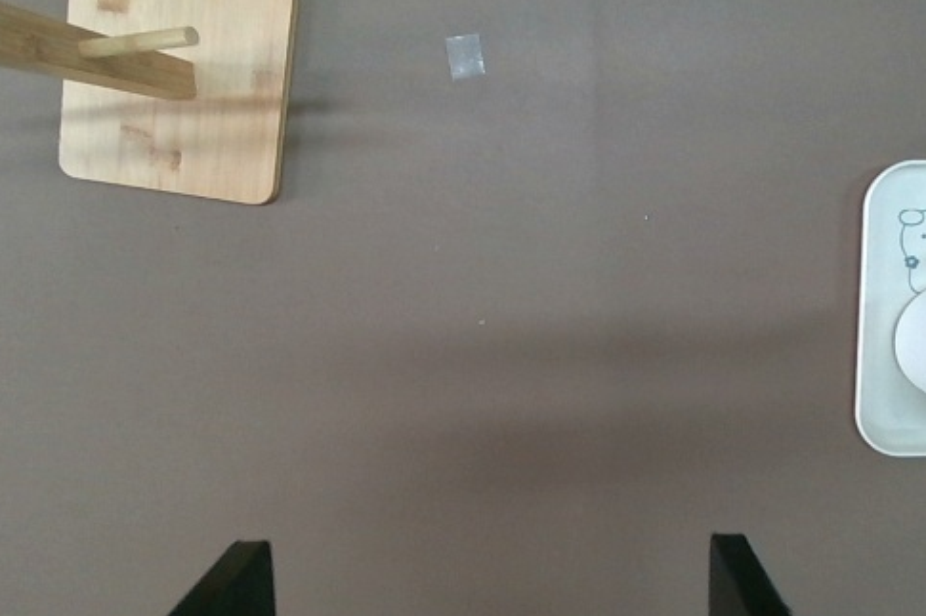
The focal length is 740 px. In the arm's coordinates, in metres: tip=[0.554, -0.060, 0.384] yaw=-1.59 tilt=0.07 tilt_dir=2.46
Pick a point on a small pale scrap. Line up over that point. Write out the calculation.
Small pale scrap: pixel (466, 61)
Going straight down, the gripper lands at: (550, 284)
Offset right in the picture: about -0.057 m
Offset up in the picture: about 0.163 m
Picture right, in the arm's axes = (cos(yaw), sin(yaw)) = (cos(-1.59), sin(-1.59)) = (-0.019, -1.000)
Picture up, in the arm's axes = (-sin(yaw), cos(yaw)) = (1.000, -0.019)
Move = offset right * picture right + offset up * picture up = -0.057 * (-0.019, -1.000) + 0.163 * (1.000, -0.019) = (0.164, 0.054) m
Target = tip + move = (0.554, -0.060) + (0.164, 0.054) = (0.718, -0.006) m
Length of the move = sqrt(0.164^2 + 0.054^2) = 0.173 m
Lined up before the move (within 0.02 m)? 0.173 >= 0.02, so no
